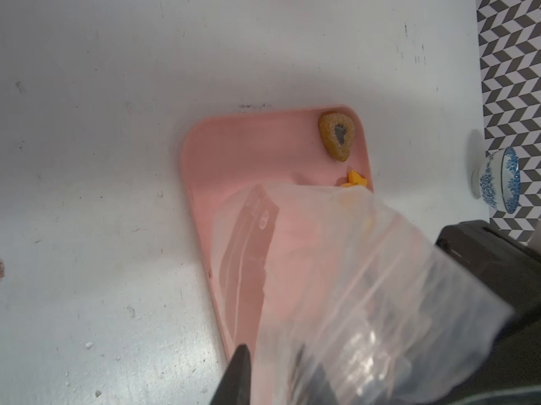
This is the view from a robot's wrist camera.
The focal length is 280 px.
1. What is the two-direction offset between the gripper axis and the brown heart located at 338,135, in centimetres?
9.0 right; 0.1 up
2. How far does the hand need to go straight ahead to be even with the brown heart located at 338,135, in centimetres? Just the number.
24.5
